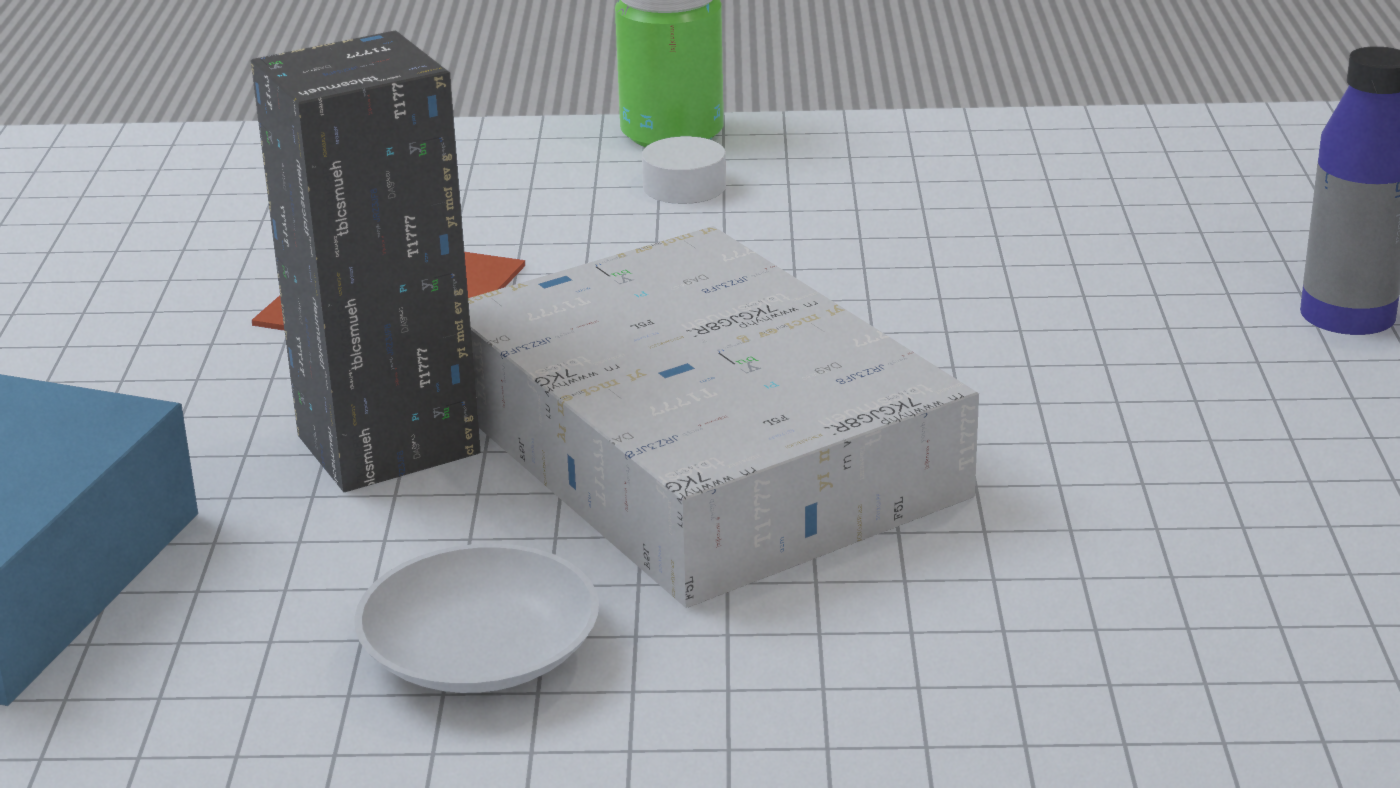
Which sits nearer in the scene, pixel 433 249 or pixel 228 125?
pixel 433 249

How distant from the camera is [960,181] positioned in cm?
132.1

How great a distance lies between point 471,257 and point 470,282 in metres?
0.031

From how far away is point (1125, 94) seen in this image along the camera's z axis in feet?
12.280

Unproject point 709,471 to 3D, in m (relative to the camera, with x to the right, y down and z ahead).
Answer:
(0.004, 0.032, 0.938)

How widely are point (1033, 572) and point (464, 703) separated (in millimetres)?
249

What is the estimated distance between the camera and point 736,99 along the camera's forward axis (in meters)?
3.761

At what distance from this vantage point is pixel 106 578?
3.129 feet

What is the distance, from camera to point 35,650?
35.84 inches

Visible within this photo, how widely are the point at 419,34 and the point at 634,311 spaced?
309.4 cm

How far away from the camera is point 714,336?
1.043 m

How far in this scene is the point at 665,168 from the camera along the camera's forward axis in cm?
129.4

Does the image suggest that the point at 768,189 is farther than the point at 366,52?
Yes

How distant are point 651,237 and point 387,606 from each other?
0.389 metres

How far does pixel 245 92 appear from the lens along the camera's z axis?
12.589ft

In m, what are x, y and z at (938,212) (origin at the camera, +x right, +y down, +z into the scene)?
(0.135, -0.103, 1.284)
